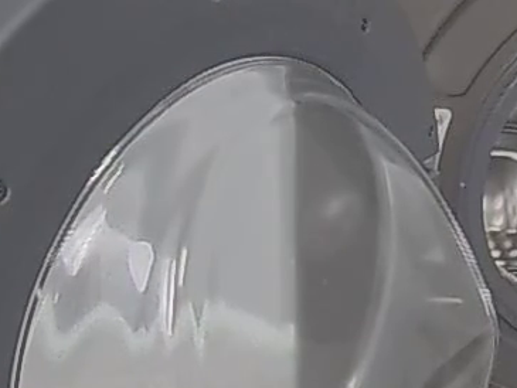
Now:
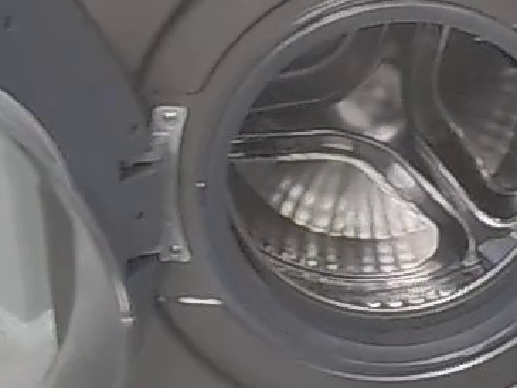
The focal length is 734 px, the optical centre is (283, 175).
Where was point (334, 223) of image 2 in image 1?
[507, 216]
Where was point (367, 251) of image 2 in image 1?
out of view
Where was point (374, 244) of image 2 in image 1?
out of view
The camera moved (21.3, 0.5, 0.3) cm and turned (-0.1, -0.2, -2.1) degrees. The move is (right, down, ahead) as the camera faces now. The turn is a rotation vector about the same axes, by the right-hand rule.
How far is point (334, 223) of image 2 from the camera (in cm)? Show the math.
Same point in image 1: (507, 216)
Lens distortion: small
With the camera's turn undone = (507, 216) rotated by (0.1, 0.2, 2.1) degrees = (508, 223)
Disparity in x = 508 - 334 = 174 px
Pixels from centre = 508 - 283 = 225 px
Depth = (focal length * move right - pixels from centre * move ahead) / disparity = (734 * 21.3 - 225 * 0.3) / 174 = (15634.2 - 67.5) / 174 = 15566.7 / 174 = 89.5 cm
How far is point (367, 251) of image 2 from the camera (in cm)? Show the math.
Same point in image 1: out of view, so can't triangulate
Depth by eye ≈ 88.0 cm
